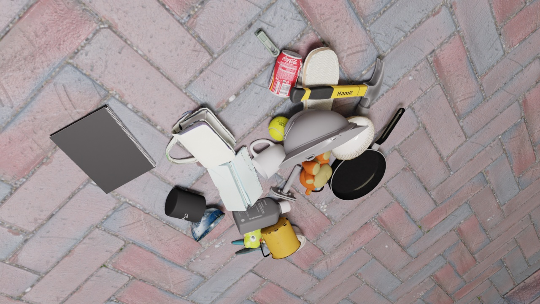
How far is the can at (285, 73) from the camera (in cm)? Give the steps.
Endpoints: (292, 51), (278, 96)
Real span ≈ 11.7 cm
Span in pixels = √((292 − 278)² + (96 − 51)²) = 47 px
Focal length ≈ 390 px
Distance from the camera = focal length × real span / span in pixels = 390 × 11.7 / 47 = 97.1 cm
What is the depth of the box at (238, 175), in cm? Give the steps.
Endpoints: (222, 164), (245, 210)
Real span ≈ 14.9 cm
Span in pixels = √((245 − 222)² + (210 − 164)²) = 51 px
Distance from the camera = focal length × real span / span in pixels = 390 × 14.9 / 51 = 113.9 cm
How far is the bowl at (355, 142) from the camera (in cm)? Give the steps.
Endpoints: (364, 116), (343, 160)
Real span ≈ 14.5 cm
Span in pixels = √((364 − 343)² + (160 − 116)²) = 49 px
Distance from the camera = focal length × real span / span in pixels = 390 × 14.5 / 49 = 115.4 cm
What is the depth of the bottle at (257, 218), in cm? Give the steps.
Endpoints: (235, 222), (289, 204)
Real span ≈ 17.7 cm
Span in pixels = √((289 − 235)² + (222 − 204)²) = 57 px
Distance from the camera = focal length × real span / span in pixels = 390 × 17.7 / 57 = 121.1 cm
